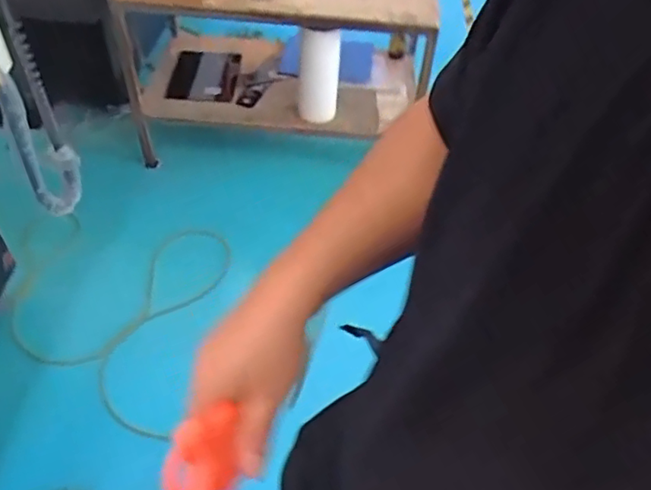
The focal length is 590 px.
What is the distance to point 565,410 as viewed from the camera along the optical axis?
229mm

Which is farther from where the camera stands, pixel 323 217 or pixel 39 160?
pixel 39 160

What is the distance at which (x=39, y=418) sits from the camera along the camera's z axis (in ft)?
4.323

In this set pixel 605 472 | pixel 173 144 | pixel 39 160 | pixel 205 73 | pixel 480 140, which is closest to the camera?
pixel 605 472

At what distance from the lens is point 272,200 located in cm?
218.3

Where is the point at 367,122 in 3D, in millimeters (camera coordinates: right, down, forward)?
(135, -397, 1901)

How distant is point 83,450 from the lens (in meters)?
1.317

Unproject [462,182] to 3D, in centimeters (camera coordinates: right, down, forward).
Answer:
(6.8, -3.1, 29.1)

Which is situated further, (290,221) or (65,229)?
(290,221)

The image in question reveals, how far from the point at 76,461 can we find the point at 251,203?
1083mm

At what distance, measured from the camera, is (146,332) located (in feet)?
4.985

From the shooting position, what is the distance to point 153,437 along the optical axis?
1.373 meters

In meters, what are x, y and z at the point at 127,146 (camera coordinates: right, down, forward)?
(-0.600, -0.298, 1.778)

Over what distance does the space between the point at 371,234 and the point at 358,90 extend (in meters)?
1.497

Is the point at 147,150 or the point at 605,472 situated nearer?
the point at 605,472

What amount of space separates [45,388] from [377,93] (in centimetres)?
124.0

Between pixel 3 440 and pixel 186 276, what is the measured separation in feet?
1.900

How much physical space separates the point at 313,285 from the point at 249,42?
6.051 ft

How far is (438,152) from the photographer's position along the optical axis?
42.5 cm

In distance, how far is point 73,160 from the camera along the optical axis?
1388mm

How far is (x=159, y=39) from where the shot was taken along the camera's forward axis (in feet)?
6.884

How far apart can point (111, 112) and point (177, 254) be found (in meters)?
0.811

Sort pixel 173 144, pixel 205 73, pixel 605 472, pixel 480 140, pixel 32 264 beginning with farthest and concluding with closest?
pixel 205 73 > pixel 173 144 > pixel 32 264 > pixel 480 140 > pixel 605 472
